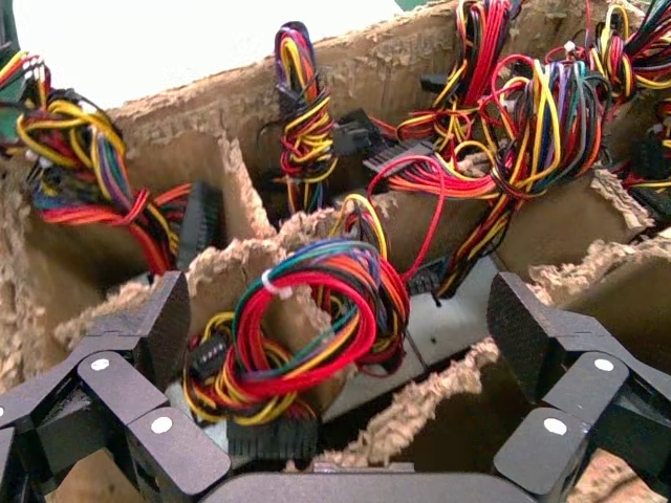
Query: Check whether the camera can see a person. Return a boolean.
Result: false
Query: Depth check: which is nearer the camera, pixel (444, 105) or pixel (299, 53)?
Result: pixel (299, 53)
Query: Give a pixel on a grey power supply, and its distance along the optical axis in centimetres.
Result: (450, 327), 31 cm
